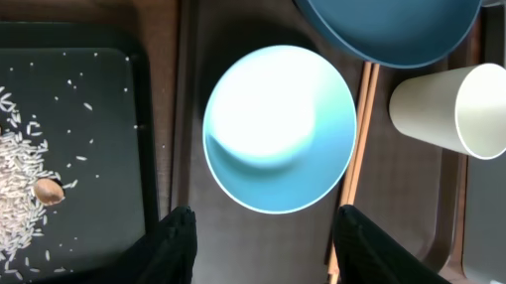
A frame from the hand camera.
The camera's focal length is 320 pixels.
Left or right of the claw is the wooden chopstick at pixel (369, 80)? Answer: right
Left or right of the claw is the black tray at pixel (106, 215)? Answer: left
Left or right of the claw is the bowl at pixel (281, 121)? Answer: right
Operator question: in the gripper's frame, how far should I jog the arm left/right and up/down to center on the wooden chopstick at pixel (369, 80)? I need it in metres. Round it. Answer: right: 0.10 metres and down: 0.04 metres
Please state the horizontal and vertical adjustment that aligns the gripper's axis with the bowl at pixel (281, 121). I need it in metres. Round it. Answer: right: 0.02 metres and down: 0.06 metres
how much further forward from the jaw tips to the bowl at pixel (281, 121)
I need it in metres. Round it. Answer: approximately 0.17 metres
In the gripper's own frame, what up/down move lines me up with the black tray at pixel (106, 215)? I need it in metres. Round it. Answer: down: 0.10 metres
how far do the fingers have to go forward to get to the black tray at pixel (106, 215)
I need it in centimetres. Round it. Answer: approximately 10 centimetres
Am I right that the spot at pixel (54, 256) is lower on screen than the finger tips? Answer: yes
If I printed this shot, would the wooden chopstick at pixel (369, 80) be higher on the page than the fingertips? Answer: yes
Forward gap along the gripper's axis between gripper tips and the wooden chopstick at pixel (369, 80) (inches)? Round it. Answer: approximately 9 inches
